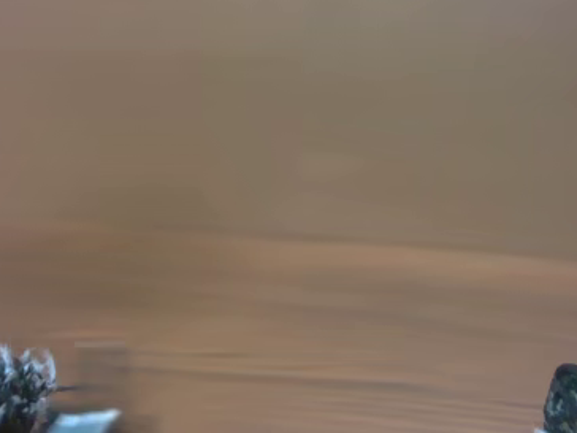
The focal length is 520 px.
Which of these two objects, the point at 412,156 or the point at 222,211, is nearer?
the point at 412,156

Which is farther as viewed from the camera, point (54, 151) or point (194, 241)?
point (54, 151)

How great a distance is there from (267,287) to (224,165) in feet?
0.681

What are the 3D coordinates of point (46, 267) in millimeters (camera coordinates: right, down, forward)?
(-304, 64, 654)

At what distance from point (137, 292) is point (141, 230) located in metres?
0.185

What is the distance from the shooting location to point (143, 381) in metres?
0.435

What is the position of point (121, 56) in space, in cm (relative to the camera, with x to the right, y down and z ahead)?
(-22.7, -21.8, 69.6)

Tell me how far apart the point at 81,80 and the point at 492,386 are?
65.1 cm

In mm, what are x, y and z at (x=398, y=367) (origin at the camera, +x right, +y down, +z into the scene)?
(92, 125, 429)

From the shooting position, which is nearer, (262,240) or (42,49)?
(262,240)

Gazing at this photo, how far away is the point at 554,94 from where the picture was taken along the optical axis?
20.95 inches

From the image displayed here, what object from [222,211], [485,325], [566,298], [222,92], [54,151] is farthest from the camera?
[54,151]

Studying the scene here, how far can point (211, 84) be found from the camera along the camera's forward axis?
66.5 cm

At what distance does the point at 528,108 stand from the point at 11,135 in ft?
2.446

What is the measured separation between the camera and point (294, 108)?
638mm

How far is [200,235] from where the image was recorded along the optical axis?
72.0 centimetres

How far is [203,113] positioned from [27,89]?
297 mm

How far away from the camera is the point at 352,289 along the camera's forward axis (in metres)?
0.555

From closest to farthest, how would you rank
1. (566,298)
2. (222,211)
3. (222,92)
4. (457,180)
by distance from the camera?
(566,298)
(457,180)
(222,92)
(222,211)

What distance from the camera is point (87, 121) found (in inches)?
29.60

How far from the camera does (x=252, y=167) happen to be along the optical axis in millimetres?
685

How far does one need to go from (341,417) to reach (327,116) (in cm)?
36.6

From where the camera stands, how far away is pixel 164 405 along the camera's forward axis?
1.333ft
